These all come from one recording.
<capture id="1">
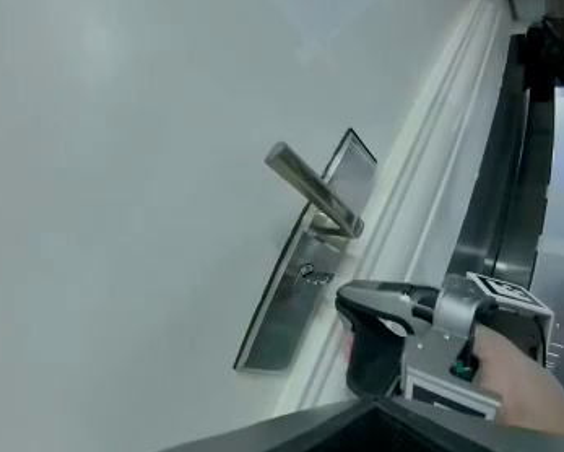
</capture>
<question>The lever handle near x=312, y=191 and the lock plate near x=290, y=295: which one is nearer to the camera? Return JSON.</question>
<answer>{"answer": "lever handle"}</answer>
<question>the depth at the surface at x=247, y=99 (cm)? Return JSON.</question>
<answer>{"answer_cm": 25.7}</answer>
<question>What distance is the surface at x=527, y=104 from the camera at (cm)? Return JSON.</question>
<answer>{"answer_cm": 62.8}</answer>
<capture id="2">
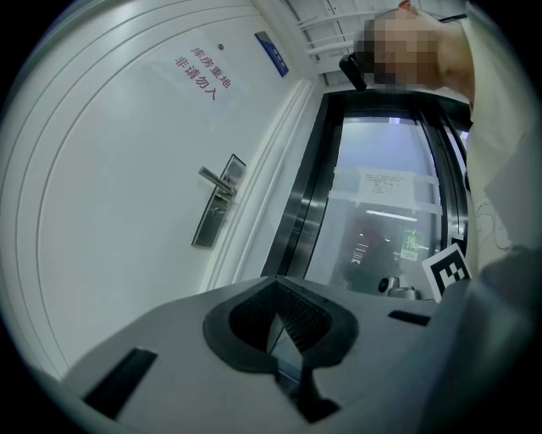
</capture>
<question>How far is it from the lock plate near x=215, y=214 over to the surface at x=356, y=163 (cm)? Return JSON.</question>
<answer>{"answer_cm": 87.4}</answer>
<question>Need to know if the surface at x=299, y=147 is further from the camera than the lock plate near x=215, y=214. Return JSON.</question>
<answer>{"answer": true}</answer>
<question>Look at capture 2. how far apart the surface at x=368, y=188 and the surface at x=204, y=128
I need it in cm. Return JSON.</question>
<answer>{"answer_cm": 82.9}</answer>
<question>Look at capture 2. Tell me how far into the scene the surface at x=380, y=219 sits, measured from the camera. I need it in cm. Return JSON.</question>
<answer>{"answer_cm": 55.2}</answer>
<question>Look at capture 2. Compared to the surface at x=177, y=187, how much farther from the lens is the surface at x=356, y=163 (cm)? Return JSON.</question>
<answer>{"answer_cm": 42.1}</answer>
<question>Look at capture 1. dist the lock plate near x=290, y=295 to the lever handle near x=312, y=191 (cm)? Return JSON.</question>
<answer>{"answer_cm": 12.6}</answer>
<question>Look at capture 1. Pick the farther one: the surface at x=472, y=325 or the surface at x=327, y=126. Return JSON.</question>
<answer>{"answer": "surface at x=327, y=126"}</answer>
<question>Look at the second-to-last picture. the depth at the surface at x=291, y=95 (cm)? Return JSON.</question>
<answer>{"answer_cm": 28.0}</answer>
